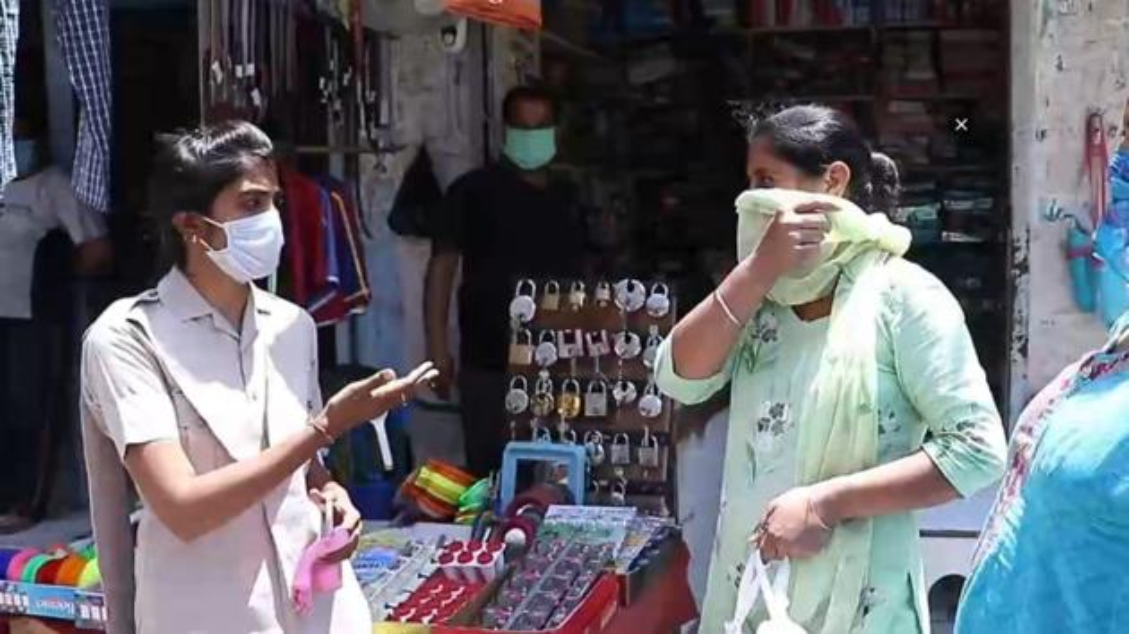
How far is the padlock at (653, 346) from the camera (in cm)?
407.4
